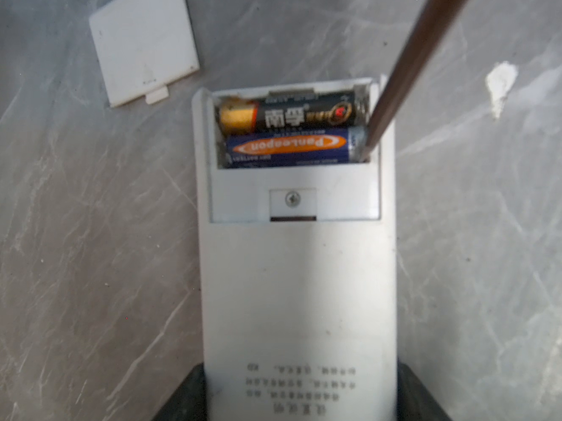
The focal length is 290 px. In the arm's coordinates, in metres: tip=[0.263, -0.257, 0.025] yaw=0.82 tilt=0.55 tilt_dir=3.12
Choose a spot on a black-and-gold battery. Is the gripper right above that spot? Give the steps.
Black-and-gold battery: pixel (292, 114)
Spot straight below the gripper: (299, 383)
Error right in the picture ≈ 0.000 m
Error up in the picture ≈ 0.081 m
Picture right, in the arm's axes = (cos(yaw), sin(yaw)) = (cos(0.82), sin(0.82)) = (0.682, 0.731)
Picture up, in the arm's axes = (-sin(yaw), cos(yaw)) = (-0.731, 0.682)
Move = error right × picture right + error up × picture up = 0.000 × (0.682, 0.731) + 0.081 × (-0.731, 0.682) = (-0.059, 0.055) m
Target = tip + move = (0.263, -0.257) + (-0.059, 0.055) = (0.204, -0.202) m
Distance to move = √((-0.059)² + 0.055²) = 0.081 m
Lined up (within 0.02 m)? 0.081 ≥ 0.02, so no
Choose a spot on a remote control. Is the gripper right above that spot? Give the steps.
Remote control: pixel (297, 299)
Spot straight below the gripper: (299, 383)
Error right in the picture ≈ 0.003 m
Error up in the picture ≈ 0.030 m
Picture right, in the arm's axes = (cos(yaw), sin(yaw)) = (cos(0.82), sin(0.82)) = (0.682, 0.731)
Picture up, in the arm's axes = (-sin(yaw), cos(yaw)) = (-0.731, 0.682)
Move = error right × picture right + error up × picture up = 0.003 × (0.682, 0.731) + 0.030 × (-0.731, 0.682) = (-0.020, 0.023) m
Target = tip + move = (0.263, -0.257) + (-0.020, 0.023) = (0.243, -0.234) m
Distance to move = √((-0.020)² + 0.023²) = 0.030 m
Lined up (within 0.02 m)? 0.030 ≥ 0.02, so no
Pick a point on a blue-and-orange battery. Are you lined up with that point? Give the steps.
Blue-and-orange battery: pixel (288, 147)
Spot straight below the gripper: (299, 383)
Error right in the picture ≈ -0.001 m
Error up in the picture ≈ 0.071 m
Picture right, in the arm's axes = (cos(yaw), sin(yaw)) = (cos(0.82), sin(0.82)) = (0.682, 0.731)
Picture up, in the arm's axes = (-sin(yaw), cos(yaw)) = (-0.731, 0.682)
Move = error right × picture right + error up × picture up = -0.001 × (0.682, 0.731) + 0.071 × (-0.731, 0.682) = (-0.053, 0.048) m
Target = tip + move = (0.263, -0.257) + (-0.053, 0.048) = (0.210, -0.209) m
Distance to move = √((-0.053)² + 0.048²) = 0.072 m
Lined up (within 0.02 m)? 0.072 ≥ 0.02, so no
